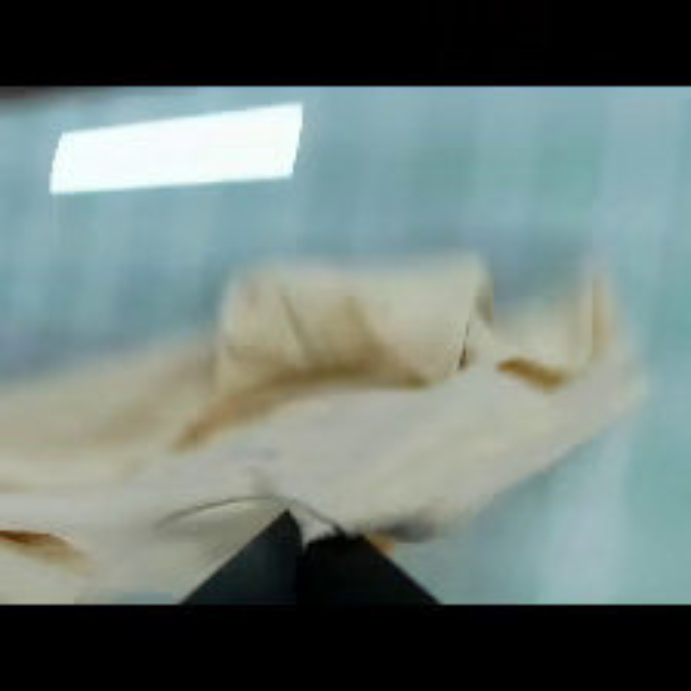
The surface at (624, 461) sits 0.386 metres from the camera.
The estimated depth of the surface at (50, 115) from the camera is 0.596 metres.
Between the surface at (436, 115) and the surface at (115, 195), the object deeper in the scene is the surface at (115, 195).
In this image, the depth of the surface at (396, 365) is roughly 0.389 metres.
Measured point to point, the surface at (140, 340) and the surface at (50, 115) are 0.222 metres apart.
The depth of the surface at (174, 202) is 0.540 metres.
